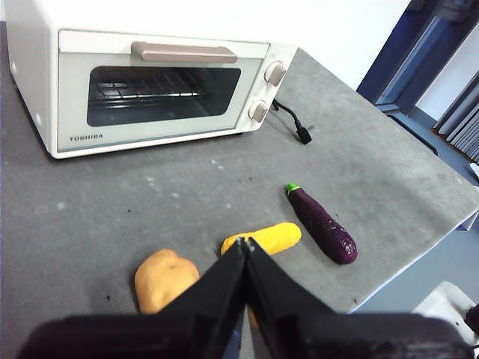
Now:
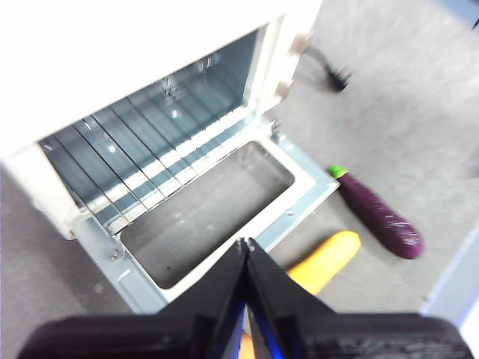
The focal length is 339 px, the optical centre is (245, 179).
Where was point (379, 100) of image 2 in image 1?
[336, 158]
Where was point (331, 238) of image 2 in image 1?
[276, 225]
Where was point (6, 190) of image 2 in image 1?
[8, 119]
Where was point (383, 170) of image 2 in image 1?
[332, 201]
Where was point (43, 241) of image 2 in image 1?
[25, 160]
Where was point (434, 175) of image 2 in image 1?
[374, 217]
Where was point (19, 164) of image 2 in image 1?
[59, 41]
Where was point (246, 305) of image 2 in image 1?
on the gripper
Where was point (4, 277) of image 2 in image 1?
out of view
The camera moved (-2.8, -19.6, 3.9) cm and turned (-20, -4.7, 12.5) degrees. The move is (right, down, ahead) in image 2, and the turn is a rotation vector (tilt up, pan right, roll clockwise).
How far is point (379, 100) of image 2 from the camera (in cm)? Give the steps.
In image 1: (336, 158)
Lens distortion: small
With the camera's turn undone = (336, 158) rotated by (20, 4.7, -12.5) degrees = (356, 4)
Shift in y = 4 − 100 = -96 px
Pixels from centre = 4 − 179 = -175 px
Depth = (focal length × move down − pixels from centre × move ahead) ÷ shift = (339 × (-19.6) − (-175) × 3.9) ÷ (-96) = (-6644.4 − (-682.5)) ÷ (-96) = -5961.9 ÷ (-96) = 62.1 cm
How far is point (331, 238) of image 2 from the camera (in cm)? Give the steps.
In image 1: (276, 225)
Lens distortion: small
With the camera's turn undone = (276, 225) rotated by (20, 4.7, -12.5) degrees = (301, 95)
Shift in y = 95 − 238 = -143 px
Pixels from centre = 95 − 179 = -84 px
Depth = (focal length × move down − pixels from centre × move ahead) ÷ shift = (339 × (-19.6) − (-84) × 3.9) ÷ (-143) = (-6644.4 − (-327.6)) ÷ (-143) = -6316.8 ÷ (-143) = 44.2 cm
